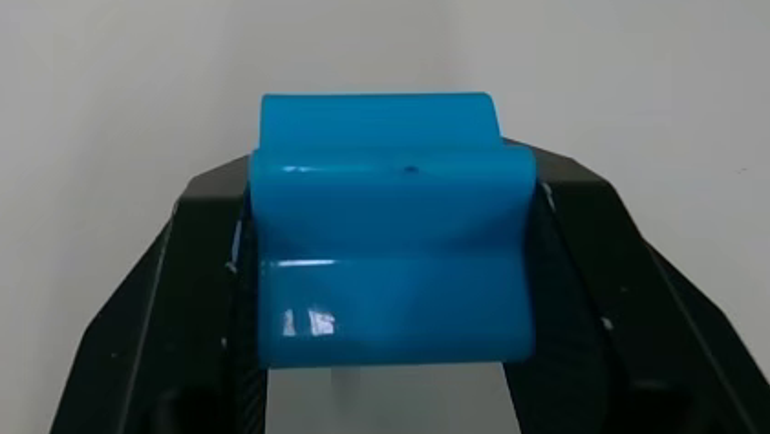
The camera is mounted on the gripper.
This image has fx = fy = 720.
width of the bright blue block? Use millimeters. -> 29
